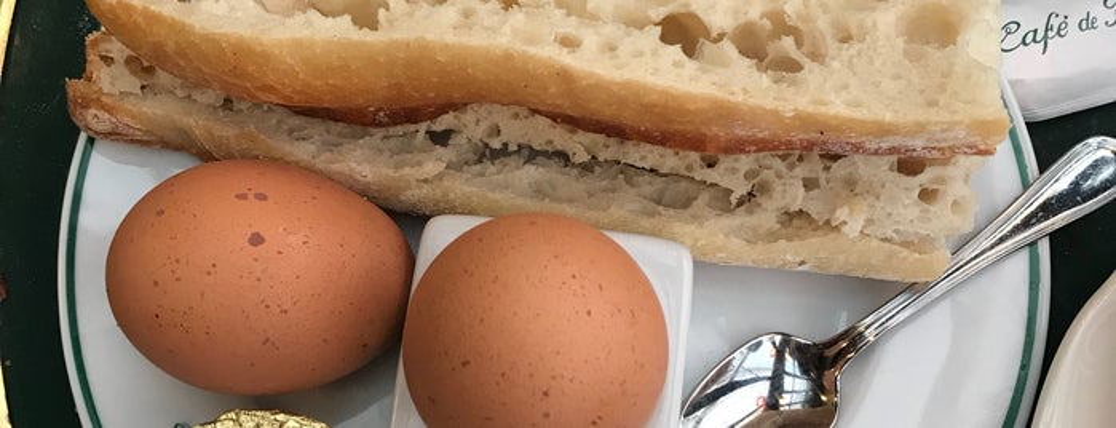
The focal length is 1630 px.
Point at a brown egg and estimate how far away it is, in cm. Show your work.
Pixel: (256, 278)
Opposite edges: (106, 269), (406, 285)
Span in the image = sqrt((406 - 106)**2 + (285 - 269)**2) = 300 px
Actual span ~ 5.6 cm
Depth = focal length * actual span / span in the image = 1630 * 5.6 / 300 = 30.4 cm
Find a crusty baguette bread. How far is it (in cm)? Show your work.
Pixel: (565, 174)
Opposite edges: (67, 91), (961, 232)
Span in the image = sqrt((961 - 67)**2 + (232 - 91)**2) = 905 px
Actual span ~ 18.6 cm
Depth = focal length * actual span / span in the image = 1630 * 18.6 / 905 = 33.5 cm
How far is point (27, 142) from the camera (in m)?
0.375
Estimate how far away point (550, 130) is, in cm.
33.5
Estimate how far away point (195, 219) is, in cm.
30.0
